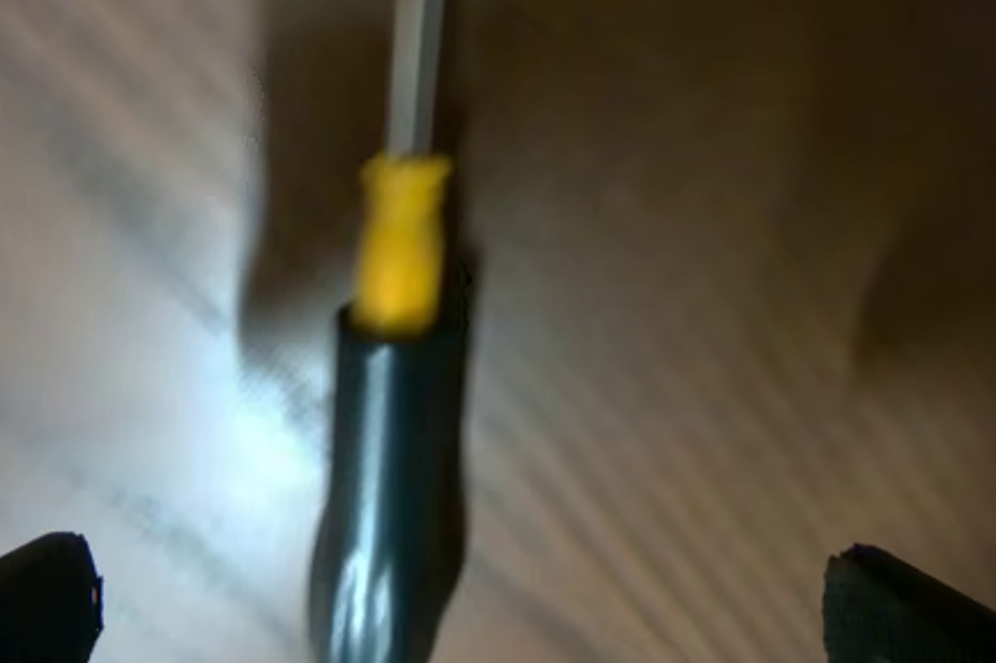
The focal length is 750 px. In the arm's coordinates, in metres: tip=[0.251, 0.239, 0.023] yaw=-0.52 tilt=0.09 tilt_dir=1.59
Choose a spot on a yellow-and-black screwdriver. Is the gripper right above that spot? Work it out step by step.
Yellow-and-black screwdriver: at (389, 542)
Where the gripper would land: (467, 445)
Error right in the image: about -0.012 m
Error up in the image: about -0.011 m
Image right, in the arm's axes = (cos(yaw), sin(yaw)) = (cos(-0.52), sin(-0.52)) = (0.868, -0.497)
Image up, in the arm's axes = (-sin(yaw), cos(yaw)) = (0.497, 0.868)
Move = error right * image right + error up * image up = -0.012 * (0.868, -0.497) + (-0.011) * (0.497, 0.868) = (-0.016, -0.004) m
Target = tip + move = (0.251, 0.239) + (-0.016, -0.004) = (0.235, 0.235) m
Length of the move = sqrt((-0.016)^2 + (-0.004)^2) = 0.016 m
Lined up (within 0.02 m)? 0.016 < 0.02, so yes
